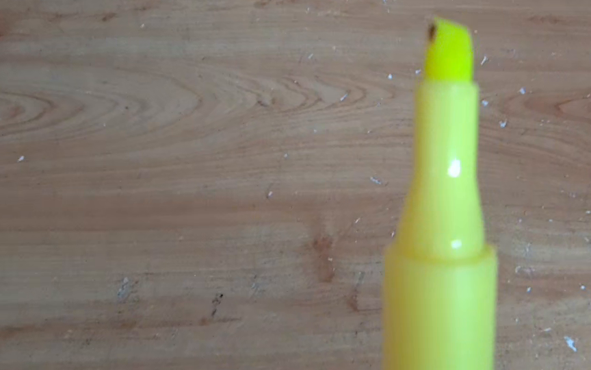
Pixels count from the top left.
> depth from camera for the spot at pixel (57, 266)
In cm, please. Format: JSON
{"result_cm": 28.7}
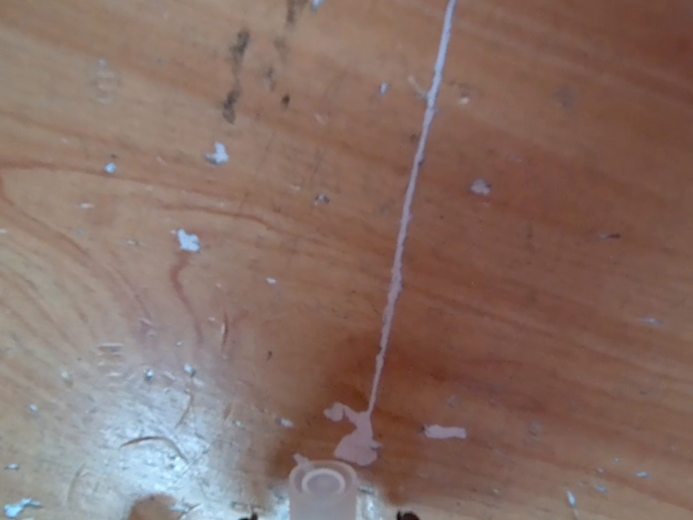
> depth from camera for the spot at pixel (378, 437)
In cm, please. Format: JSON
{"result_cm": 9.9}
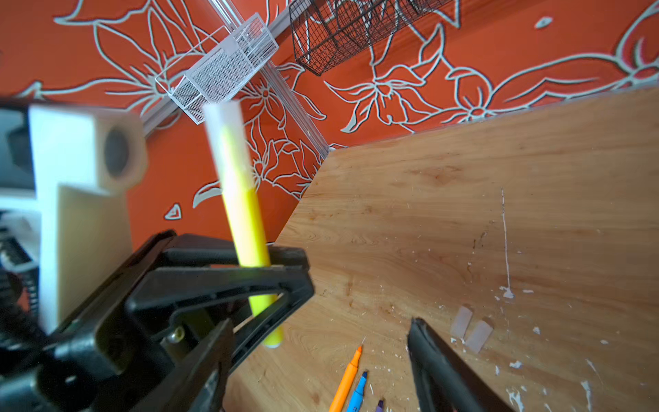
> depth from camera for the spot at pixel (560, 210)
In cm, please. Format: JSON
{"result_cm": 32.5}
